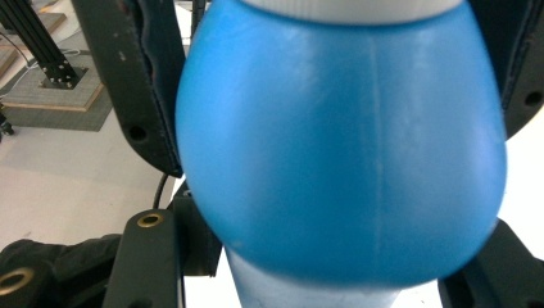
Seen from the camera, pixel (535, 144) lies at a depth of 39.2 cm.
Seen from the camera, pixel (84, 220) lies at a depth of 101.9 cm.
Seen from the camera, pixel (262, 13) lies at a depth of 5.0 cm.
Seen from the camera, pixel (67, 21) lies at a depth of 181.5 cm.
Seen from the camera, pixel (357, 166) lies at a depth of 5.0 cm.
